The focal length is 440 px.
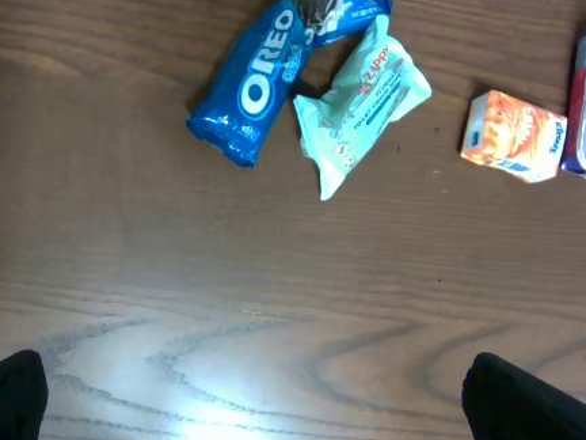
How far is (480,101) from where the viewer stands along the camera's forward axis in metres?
0.369

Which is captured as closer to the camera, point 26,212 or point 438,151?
point 26,212

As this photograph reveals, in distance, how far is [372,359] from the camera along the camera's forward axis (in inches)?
14.50

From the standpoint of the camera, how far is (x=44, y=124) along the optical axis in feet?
1.021

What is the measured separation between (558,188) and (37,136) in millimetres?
433

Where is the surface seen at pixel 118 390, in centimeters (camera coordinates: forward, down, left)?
(32.3, 12.9, 13.3)

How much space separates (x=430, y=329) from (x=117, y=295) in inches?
10.08

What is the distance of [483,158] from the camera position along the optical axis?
366 mm

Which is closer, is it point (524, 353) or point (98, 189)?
point (98, 189)

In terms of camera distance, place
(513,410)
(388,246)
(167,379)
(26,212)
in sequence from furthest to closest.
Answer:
1. (388,246)
2. (167,379)
3. (26,212)
4. (513,410)

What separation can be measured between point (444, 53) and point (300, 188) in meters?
0.169

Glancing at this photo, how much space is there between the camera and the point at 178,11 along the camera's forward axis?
0.333m

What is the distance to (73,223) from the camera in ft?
1.036

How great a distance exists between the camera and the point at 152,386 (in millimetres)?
328

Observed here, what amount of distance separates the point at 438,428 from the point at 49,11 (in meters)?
0.455

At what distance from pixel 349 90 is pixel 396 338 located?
0.667 ft

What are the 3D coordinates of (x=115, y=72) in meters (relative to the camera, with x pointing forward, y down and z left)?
(0.323, -0.112, 0.135)

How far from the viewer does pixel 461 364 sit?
0.386 m

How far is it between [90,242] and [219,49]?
0.179m

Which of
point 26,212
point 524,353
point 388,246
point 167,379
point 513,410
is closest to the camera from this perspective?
point 513,410

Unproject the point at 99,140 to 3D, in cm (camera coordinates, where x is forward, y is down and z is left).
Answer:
(32.0, -6.0, 14.6)

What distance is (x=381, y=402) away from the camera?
37.0 centimetres
